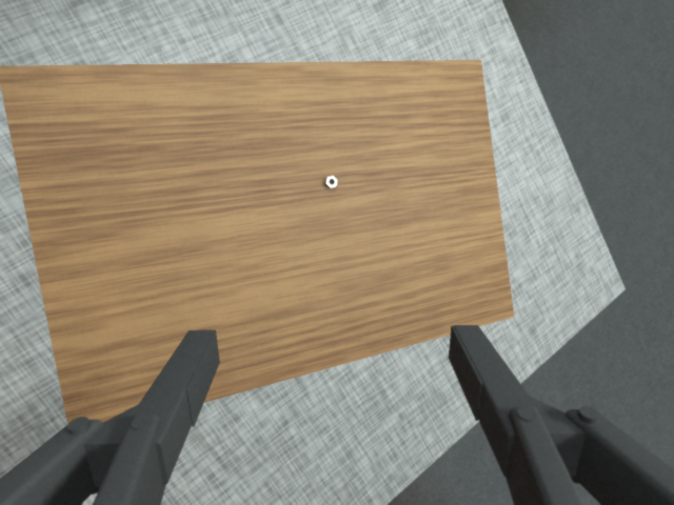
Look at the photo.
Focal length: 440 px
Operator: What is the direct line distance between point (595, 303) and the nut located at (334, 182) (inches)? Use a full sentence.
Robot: The 3D distance between point (595, 303) and the nut located at (334, 182) comes to 14.3in.
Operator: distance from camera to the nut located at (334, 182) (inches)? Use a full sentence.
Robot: Relative to the camera, the nut located at (334, 182) sits at a depth of 16.1in.
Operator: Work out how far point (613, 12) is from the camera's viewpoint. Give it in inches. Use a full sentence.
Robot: The range from the camera to point (613, 12) is 72.5in.
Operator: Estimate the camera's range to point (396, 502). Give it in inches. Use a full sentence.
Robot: From where the picture was taken, point (396, 502) is about 58.6in away.
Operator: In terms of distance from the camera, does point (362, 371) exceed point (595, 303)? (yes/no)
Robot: no
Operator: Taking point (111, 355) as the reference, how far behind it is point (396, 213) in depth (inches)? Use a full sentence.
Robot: Along the optical axis, point (396, 213) lies beyond point (111, 355) by 3.5in.
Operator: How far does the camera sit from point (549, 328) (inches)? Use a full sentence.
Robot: The camera sees point (549, 328) at a depth of 20.0in.
